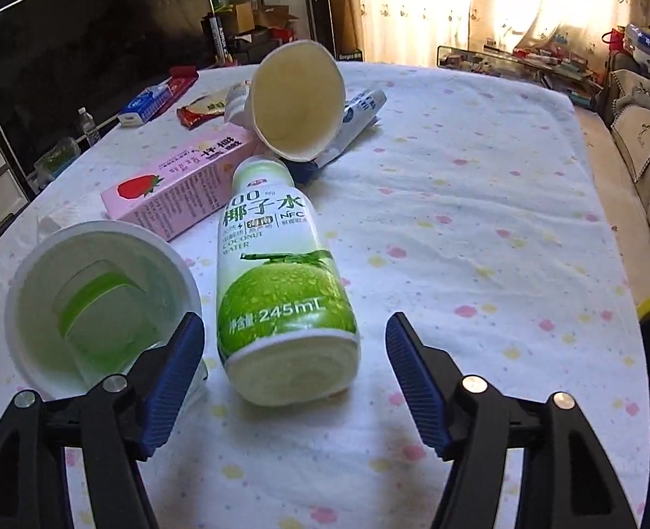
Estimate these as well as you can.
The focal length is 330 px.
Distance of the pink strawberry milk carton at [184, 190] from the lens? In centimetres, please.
20.1 cm
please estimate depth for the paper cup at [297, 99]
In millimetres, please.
191 mm
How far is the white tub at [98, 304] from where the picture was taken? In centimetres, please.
11.6 cm
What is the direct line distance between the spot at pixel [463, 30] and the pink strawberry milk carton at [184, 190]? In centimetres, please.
275.4 cm
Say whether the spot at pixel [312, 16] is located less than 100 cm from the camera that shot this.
No
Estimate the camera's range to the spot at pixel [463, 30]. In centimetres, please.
195.4 cm
